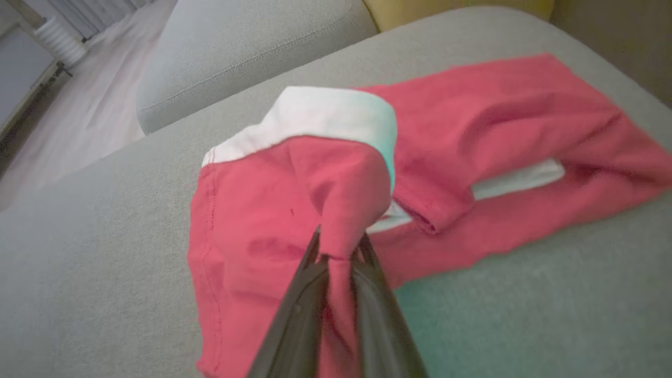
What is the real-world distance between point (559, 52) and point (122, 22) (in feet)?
13.463

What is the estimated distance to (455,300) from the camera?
161mm

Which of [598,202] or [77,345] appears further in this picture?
[77,345]

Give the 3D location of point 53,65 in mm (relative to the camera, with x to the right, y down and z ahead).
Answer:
(-2496, -1284, 2122)

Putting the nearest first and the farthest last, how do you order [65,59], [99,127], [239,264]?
1. [239,264]
2. [99,127]
3. [65,59]

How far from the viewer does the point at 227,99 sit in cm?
37.3

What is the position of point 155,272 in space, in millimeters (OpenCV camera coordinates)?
(-164, 56, 231)

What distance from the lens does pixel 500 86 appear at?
0.642 feet

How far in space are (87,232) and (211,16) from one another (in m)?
0.574

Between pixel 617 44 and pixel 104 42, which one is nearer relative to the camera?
pixel 617 44

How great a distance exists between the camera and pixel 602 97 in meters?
0.176

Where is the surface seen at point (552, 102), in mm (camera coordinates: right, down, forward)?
(146, -73, 169)

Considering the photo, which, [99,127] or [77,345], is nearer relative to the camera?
[77,345]

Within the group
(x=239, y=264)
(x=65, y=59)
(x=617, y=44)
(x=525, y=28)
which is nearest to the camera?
(x=239, y=264)

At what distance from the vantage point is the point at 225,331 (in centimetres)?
14.3

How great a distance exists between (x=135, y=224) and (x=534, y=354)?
356 mm

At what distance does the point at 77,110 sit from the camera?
1718 mm

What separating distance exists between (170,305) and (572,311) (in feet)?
0.924

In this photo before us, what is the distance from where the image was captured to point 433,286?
0.168 meters

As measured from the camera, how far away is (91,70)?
2137mm

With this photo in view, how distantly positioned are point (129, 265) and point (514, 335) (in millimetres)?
318

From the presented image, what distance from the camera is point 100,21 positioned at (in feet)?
9.291

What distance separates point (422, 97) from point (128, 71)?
7.748ft
